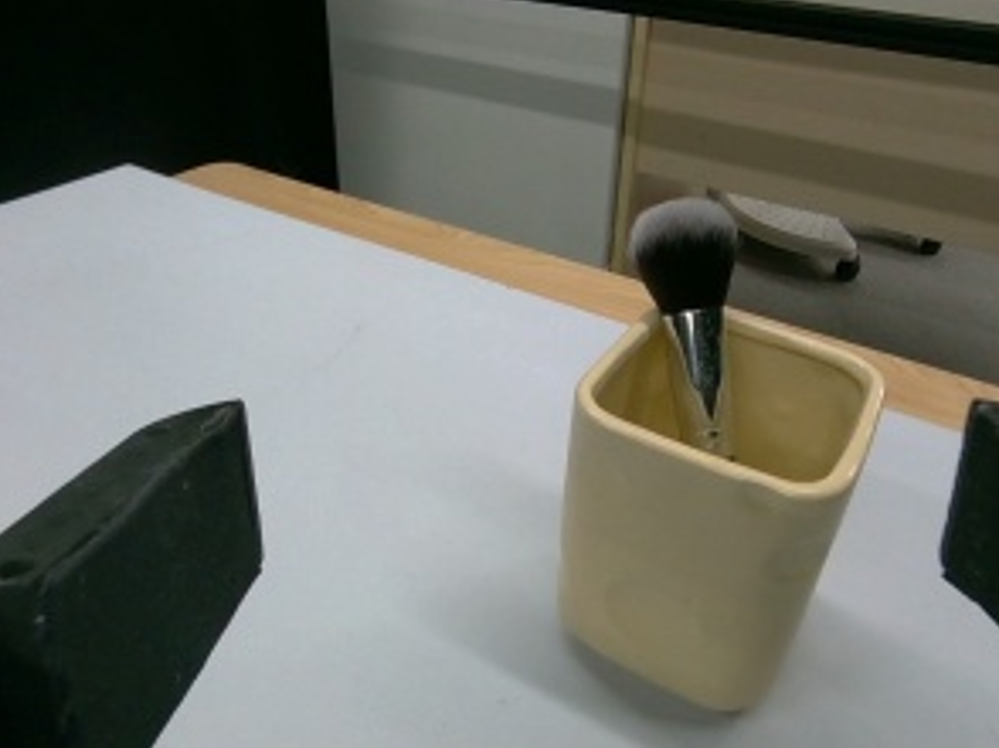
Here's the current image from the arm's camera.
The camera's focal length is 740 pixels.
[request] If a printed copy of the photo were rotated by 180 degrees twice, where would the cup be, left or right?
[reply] right
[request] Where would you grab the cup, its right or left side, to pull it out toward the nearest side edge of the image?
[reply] right
